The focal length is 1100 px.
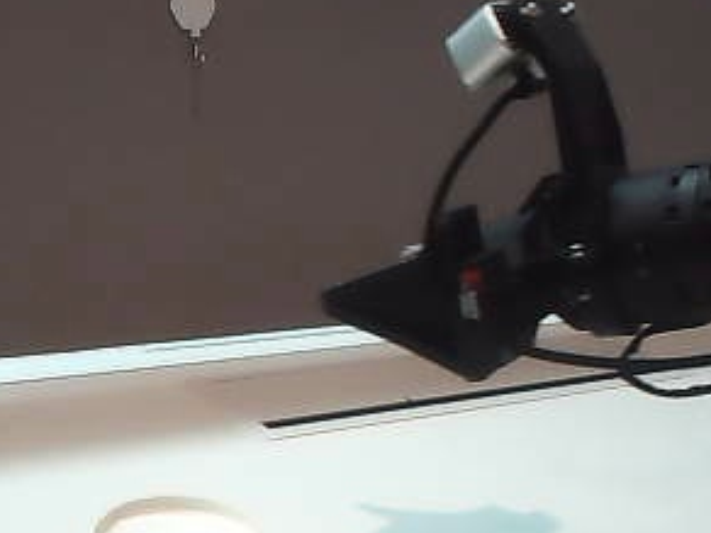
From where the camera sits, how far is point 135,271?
2.441 ft

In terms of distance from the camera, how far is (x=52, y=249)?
709mm

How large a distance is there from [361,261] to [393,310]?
0.43 m

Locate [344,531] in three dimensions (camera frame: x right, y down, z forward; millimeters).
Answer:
(-6, 138, 563)

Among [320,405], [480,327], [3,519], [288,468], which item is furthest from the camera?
[320,405]

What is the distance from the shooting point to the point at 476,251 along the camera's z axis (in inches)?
15.07

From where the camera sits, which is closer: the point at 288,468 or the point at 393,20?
the point at 288,468

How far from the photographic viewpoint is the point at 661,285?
1.266ft

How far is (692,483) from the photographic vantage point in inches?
26.21

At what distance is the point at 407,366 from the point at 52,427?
11.37 inches

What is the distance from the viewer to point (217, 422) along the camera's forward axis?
2.285 feet

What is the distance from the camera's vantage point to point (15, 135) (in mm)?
680

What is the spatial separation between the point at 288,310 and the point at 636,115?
0.36 metres

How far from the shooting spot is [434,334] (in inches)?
15.73

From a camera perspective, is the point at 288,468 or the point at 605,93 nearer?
the point at 605,93

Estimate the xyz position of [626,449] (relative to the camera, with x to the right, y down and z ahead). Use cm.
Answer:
(17.5, 11.8, 71.1)

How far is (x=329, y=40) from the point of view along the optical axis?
2.566 ft

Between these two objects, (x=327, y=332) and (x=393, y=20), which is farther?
(x=327, y=332)

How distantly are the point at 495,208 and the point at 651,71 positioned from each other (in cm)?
18.6

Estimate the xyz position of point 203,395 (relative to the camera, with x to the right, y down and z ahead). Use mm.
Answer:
(-103, 87, 739)

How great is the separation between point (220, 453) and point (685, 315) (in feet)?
1.11

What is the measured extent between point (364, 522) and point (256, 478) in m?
0.07

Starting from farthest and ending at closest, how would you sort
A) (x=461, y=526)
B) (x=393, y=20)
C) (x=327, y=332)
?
(x=327, y=332) > (x=393, y=20) > (x=461, y=526)
